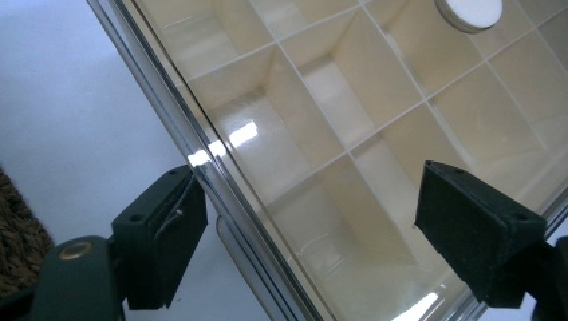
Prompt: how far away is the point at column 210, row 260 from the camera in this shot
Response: Around 15.6 centimetres

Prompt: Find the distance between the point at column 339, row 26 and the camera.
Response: Around 16.6 centimetres

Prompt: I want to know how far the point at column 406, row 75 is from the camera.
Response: Around 15.8 centimetres

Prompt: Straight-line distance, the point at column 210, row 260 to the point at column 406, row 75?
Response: Around 14.6 centimetres

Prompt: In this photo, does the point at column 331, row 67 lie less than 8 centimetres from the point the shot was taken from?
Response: No

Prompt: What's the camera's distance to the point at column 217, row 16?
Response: Around 17.7 centimetres

